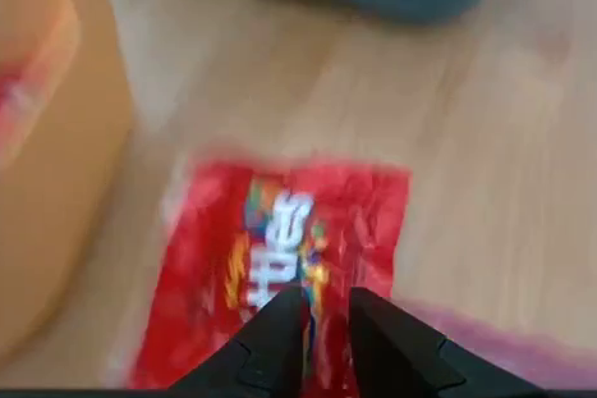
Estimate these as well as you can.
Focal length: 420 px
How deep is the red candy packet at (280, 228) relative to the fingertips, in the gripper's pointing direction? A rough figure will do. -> 2 centimeters
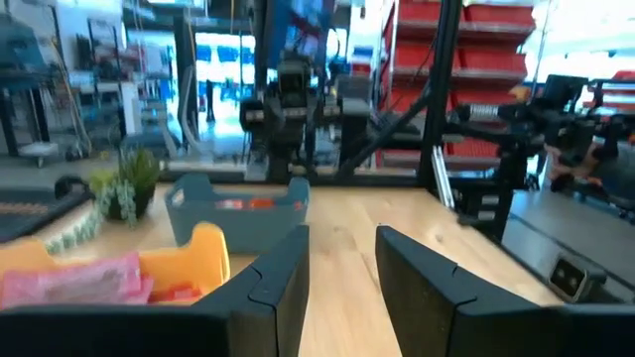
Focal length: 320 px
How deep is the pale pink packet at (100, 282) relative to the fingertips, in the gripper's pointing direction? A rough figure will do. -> 17 centimeters
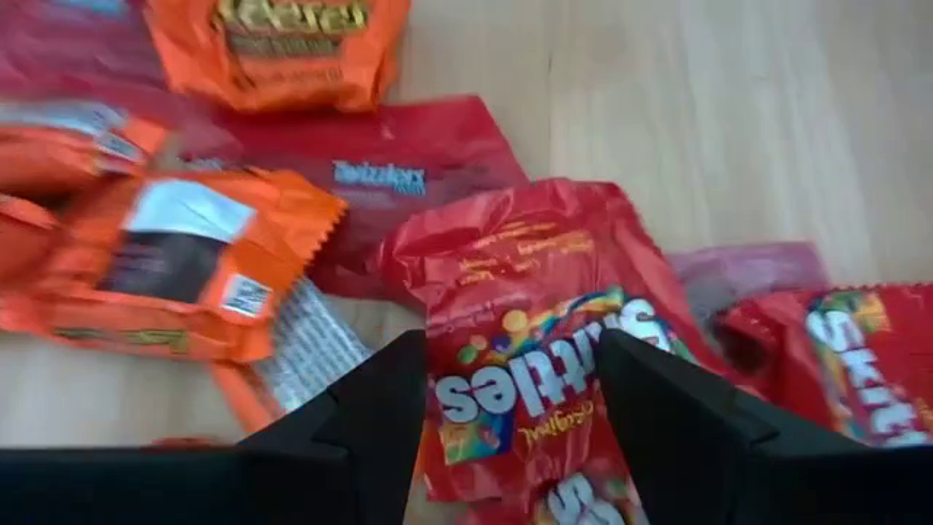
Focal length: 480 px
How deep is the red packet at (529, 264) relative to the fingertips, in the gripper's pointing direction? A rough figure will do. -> 1 centimeter
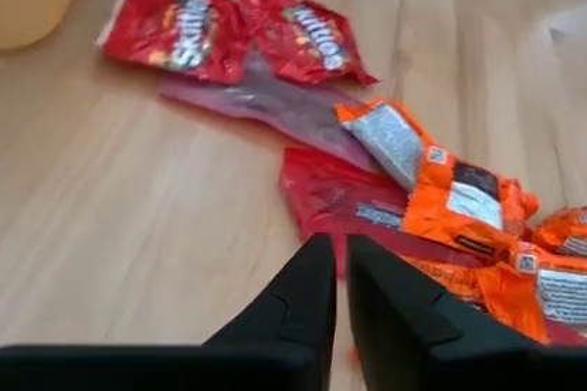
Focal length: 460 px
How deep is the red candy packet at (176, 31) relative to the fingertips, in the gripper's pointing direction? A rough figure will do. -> 15 centimeters
